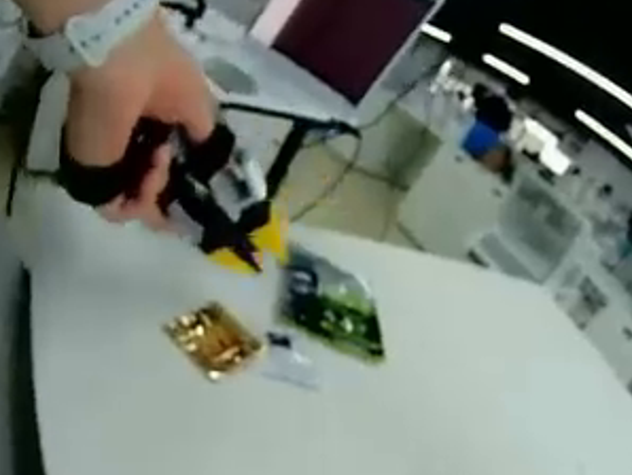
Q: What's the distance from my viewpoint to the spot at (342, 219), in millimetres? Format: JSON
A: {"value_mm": 2757}
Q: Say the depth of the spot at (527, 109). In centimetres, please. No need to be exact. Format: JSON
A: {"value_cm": 480}
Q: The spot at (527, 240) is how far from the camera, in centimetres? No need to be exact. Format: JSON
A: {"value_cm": 195}
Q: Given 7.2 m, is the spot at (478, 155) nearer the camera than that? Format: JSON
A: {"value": true}
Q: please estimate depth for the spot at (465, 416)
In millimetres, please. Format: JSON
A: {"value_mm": 433}
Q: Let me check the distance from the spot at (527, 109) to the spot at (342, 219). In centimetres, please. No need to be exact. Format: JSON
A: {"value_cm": 343}
